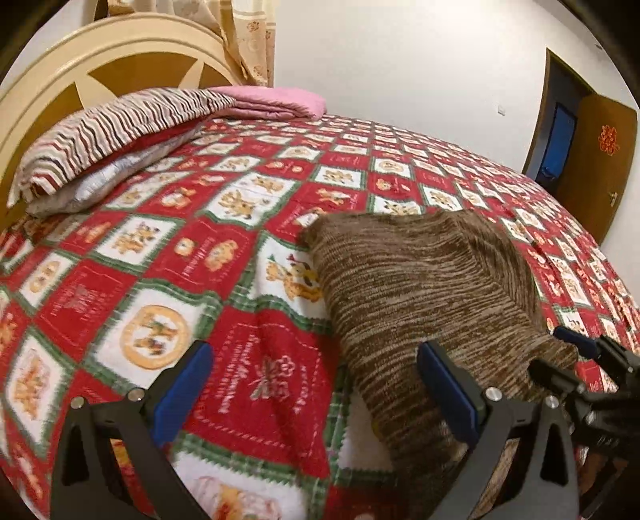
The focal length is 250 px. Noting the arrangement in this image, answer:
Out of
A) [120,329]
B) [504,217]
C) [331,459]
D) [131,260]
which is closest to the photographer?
[331,459]

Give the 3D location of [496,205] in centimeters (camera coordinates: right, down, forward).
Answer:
(40.1, -14.6, 41.1)

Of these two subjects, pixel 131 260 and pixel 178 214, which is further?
pixel 178 214

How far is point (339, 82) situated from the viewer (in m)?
1.475

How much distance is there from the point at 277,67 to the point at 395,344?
2.111 metres

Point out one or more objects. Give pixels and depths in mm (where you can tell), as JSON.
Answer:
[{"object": "headboard", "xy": [51, 79]}, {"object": "red patchwork bedspread", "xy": [199, 248], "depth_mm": 198}, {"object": "striped pillow", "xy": [101, 136]}, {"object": "pink folded cloth", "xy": [276, 101], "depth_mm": 740}]

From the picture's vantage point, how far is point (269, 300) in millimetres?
159

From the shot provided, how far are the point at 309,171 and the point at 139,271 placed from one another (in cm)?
29.4

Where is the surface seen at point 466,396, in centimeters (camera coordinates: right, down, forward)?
(5.9, 4.8, 7.2)

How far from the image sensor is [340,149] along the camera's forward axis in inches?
19.31

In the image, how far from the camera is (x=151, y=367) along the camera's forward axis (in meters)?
0.116

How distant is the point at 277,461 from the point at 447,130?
2.273 m

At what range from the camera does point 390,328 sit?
0.123 metres

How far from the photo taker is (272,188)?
305mm

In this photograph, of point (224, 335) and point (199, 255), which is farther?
point (199, 255)

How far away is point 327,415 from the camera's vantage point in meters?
0.116

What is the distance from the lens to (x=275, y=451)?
0.321 ft

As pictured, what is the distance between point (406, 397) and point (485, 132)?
238.4cm
